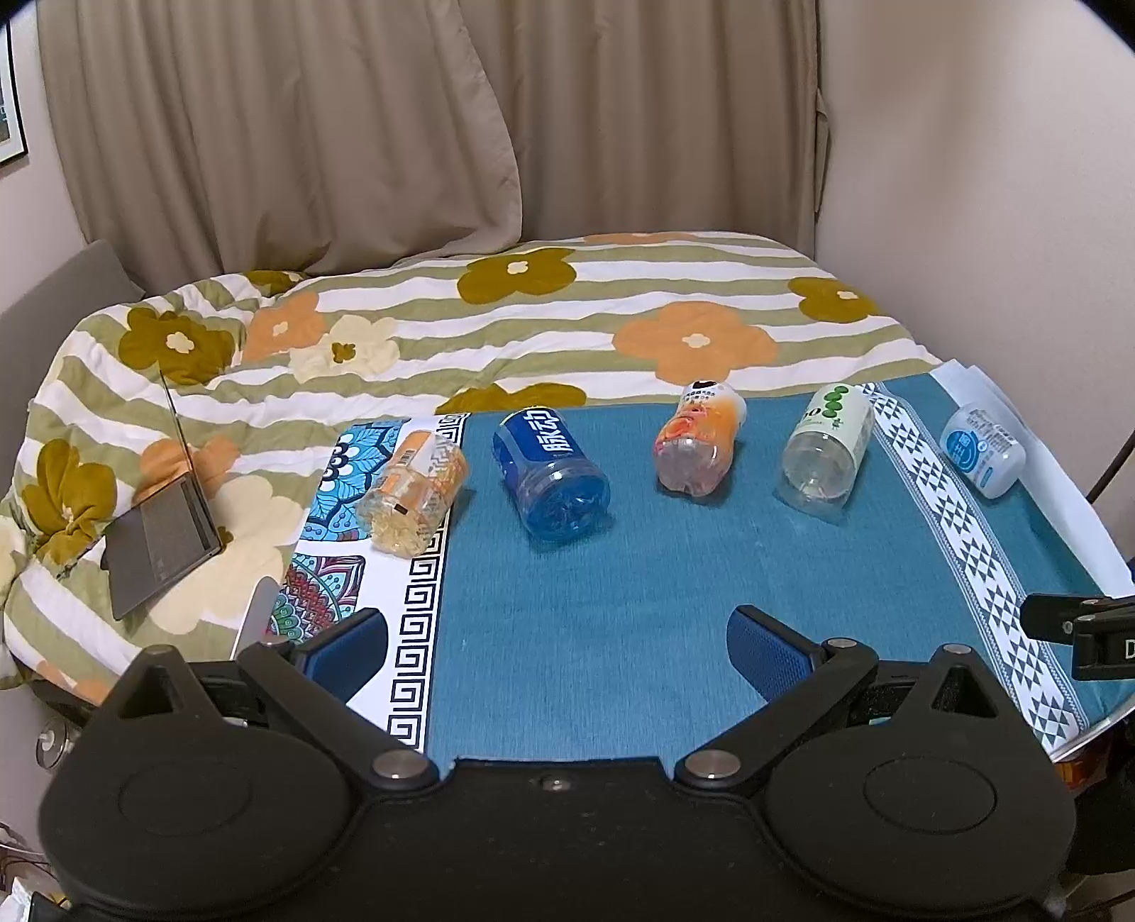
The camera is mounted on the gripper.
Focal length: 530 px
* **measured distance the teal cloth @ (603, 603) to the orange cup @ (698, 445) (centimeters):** 13
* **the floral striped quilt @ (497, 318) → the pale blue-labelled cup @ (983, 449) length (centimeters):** 87
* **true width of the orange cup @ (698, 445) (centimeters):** 6
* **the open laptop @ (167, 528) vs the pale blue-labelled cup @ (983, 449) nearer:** pale blue-labelled cup
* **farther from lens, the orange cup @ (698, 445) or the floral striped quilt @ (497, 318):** floral striped quilt
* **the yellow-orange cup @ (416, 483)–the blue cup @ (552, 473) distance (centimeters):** 10
